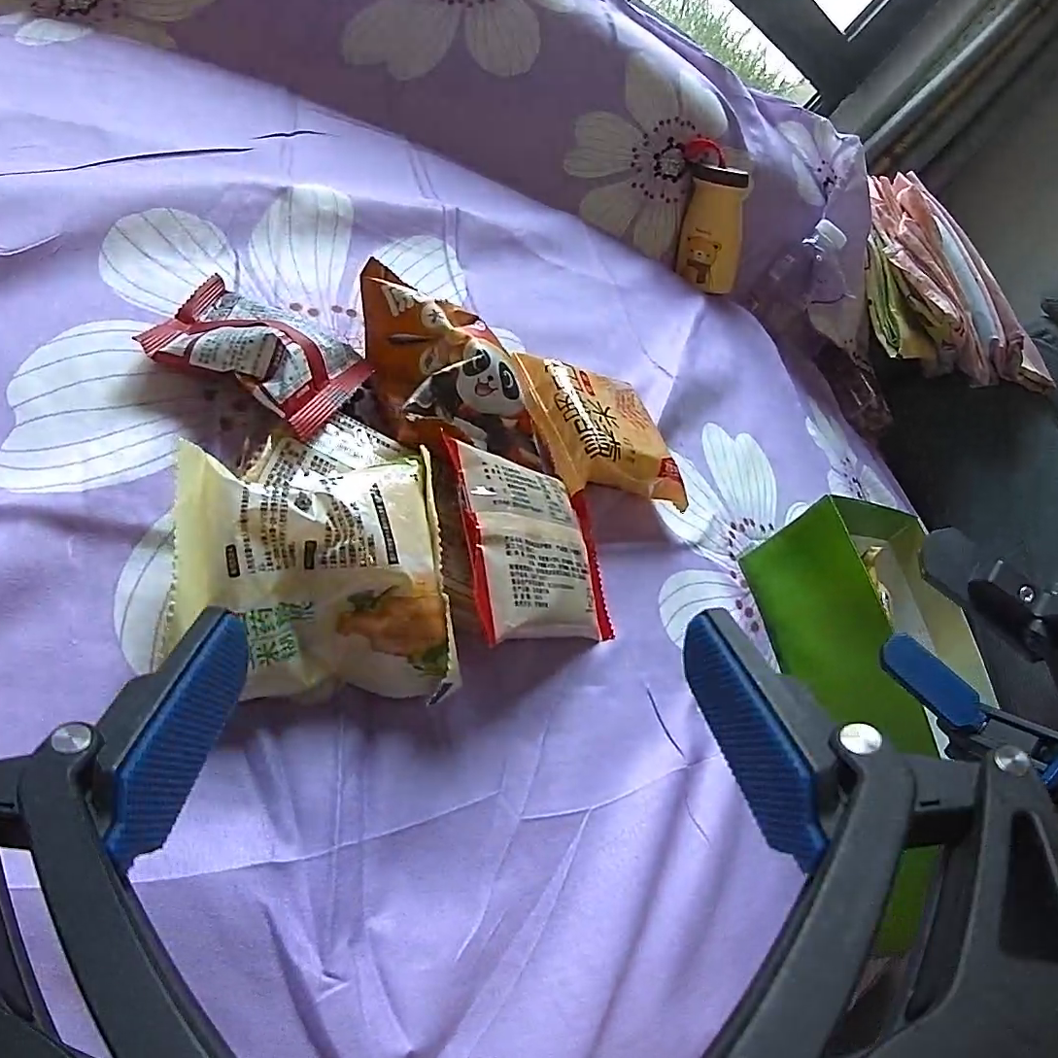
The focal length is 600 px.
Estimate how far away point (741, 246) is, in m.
0.600
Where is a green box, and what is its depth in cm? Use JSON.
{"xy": [808, 579], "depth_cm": 28.5}
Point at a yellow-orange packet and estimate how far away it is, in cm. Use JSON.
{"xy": [597, 434], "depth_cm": 26.5}
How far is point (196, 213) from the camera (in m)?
0.245
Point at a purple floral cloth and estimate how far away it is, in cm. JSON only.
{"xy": [528, 877], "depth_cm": 15.7}
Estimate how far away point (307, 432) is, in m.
0.198
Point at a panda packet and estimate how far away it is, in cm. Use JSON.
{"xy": [447, 377], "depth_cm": 21.6}
